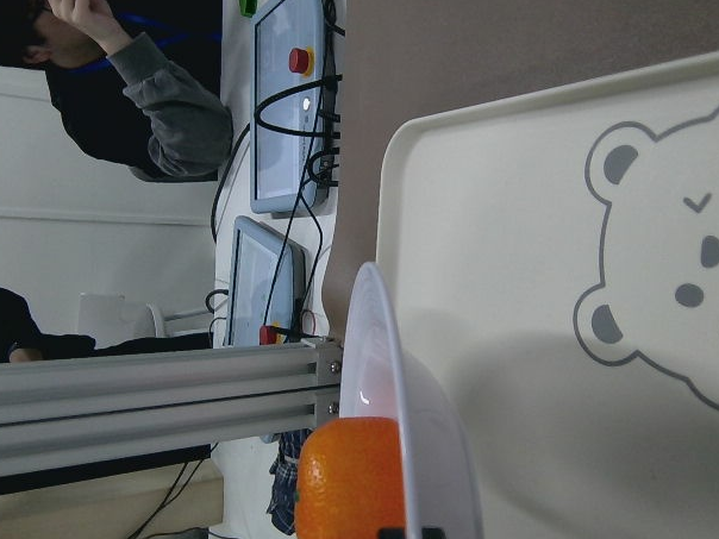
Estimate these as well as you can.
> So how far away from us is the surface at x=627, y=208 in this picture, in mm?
Maybe 232 mm.
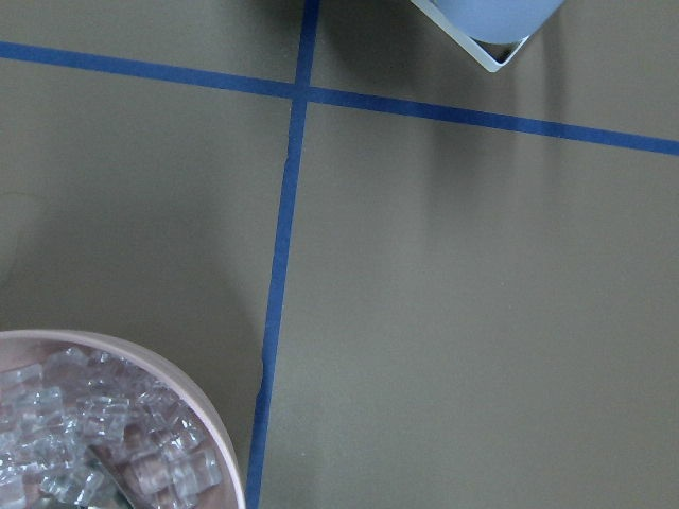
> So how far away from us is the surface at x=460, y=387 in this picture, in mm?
Maybe 347 mm.
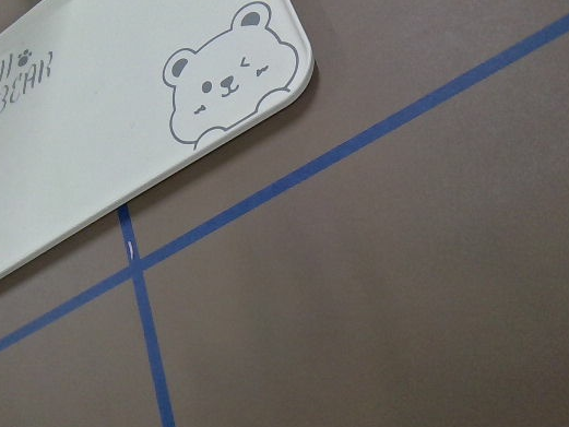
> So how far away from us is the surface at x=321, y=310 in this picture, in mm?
Maybe 306 mm.
